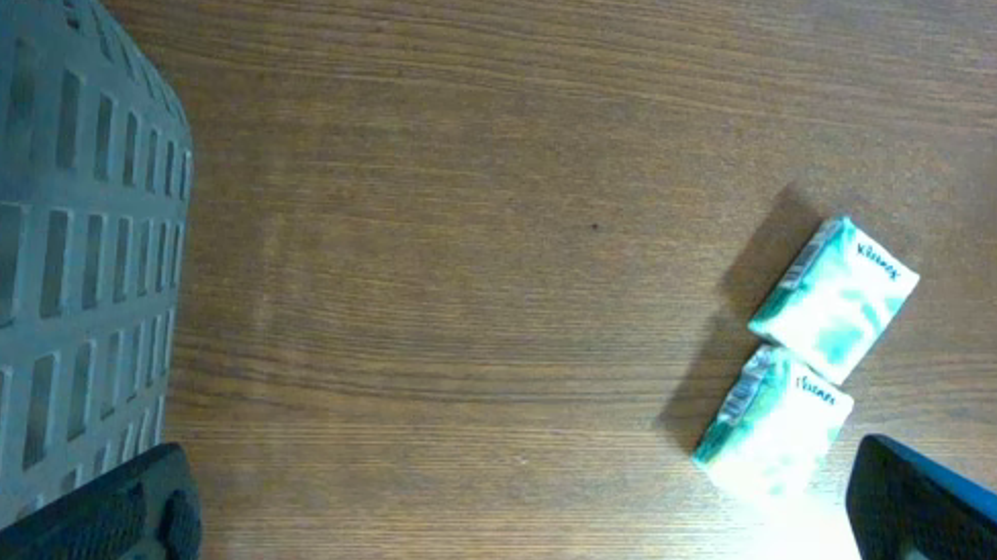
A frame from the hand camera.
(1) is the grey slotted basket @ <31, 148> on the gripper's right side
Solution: Nope
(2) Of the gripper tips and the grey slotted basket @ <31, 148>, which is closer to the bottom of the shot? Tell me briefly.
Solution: The gripper tips are nearer the bottom of the shot than the grey slotted basket @ <31, 148>.
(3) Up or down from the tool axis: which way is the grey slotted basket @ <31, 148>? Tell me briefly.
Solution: Shift up.
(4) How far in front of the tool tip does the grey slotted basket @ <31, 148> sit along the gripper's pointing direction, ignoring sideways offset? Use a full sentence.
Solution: For the fingertips to be even with the grey slotted basket @ <31, 148>, the arm must advance 73 millimetres.
